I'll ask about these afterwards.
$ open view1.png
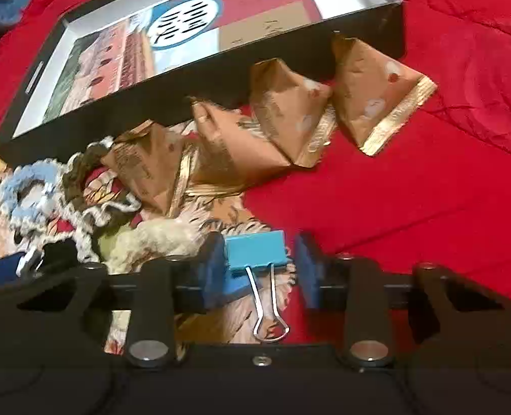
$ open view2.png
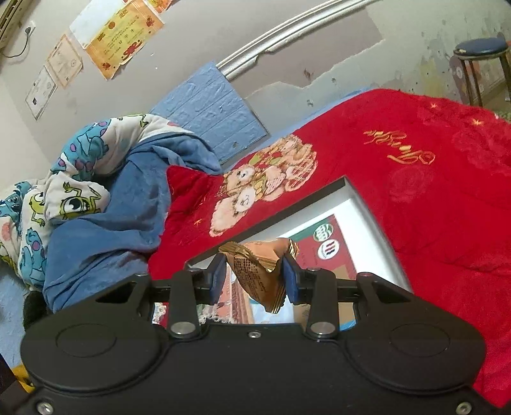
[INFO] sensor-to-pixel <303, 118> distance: 95.1 cm
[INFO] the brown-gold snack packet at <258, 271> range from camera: 12.9 cm
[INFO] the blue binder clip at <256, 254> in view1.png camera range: 15.7 cm
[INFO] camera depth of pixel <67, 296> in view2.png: 43.4 cm
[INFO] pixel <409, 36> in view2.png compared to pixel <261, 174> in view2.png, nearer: pixel <261, 174> in view2.png
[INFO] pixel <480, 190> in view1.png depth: 15.2 cm
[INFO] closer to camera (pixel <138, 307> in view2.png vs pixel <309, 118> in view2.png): pixel <138, 307> in view2.png
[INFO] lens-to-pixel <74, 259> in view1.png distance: 19.6 cm
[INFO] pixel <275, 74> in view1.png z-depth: 17.5 cm
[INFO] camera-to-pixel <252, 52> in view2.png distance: 82.7 cm
